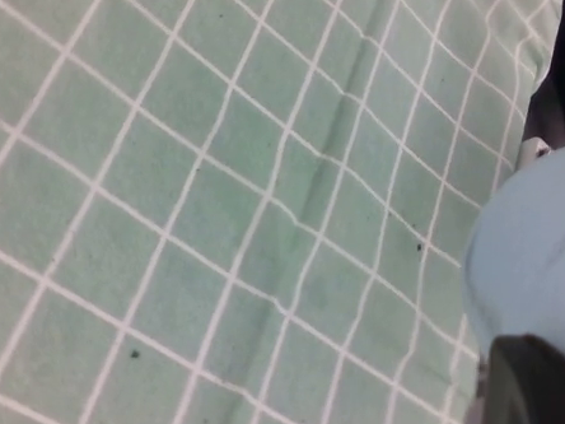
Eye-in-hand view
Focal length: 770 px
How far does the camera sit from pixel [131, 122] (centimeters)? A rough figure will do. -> 35 cm or so.
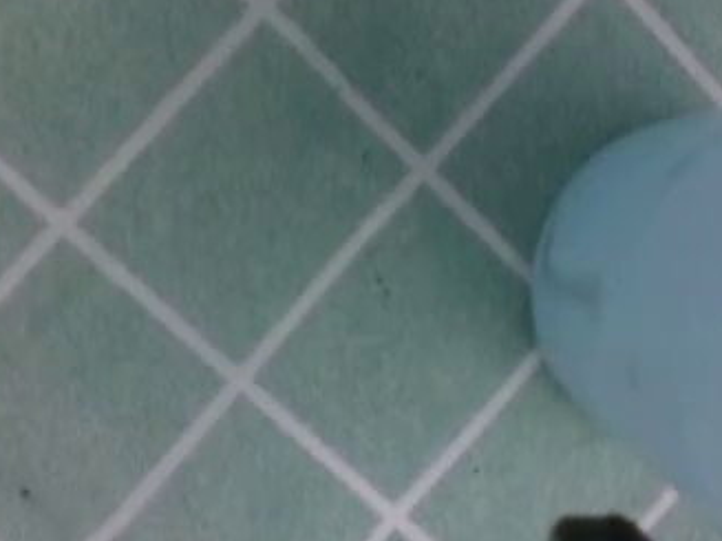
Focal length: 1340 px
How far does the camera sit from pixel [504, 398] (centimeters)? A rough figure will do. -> 24 cm or so.
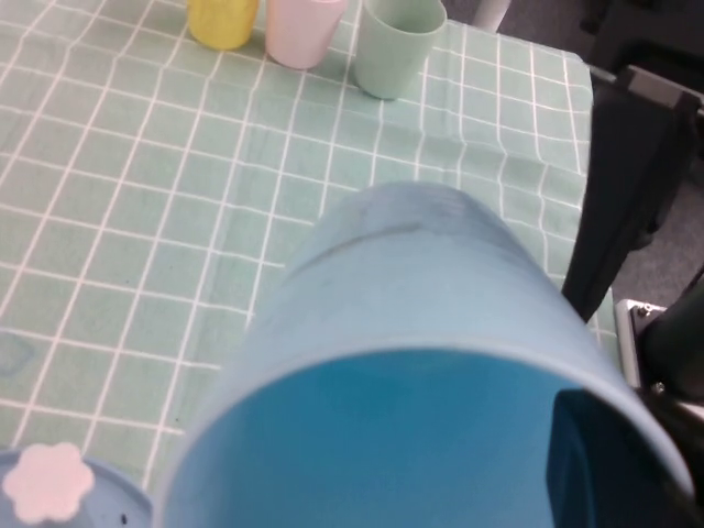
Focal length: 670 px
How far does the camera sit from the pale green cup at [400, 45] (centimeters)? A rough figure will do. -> 60 cm or so.
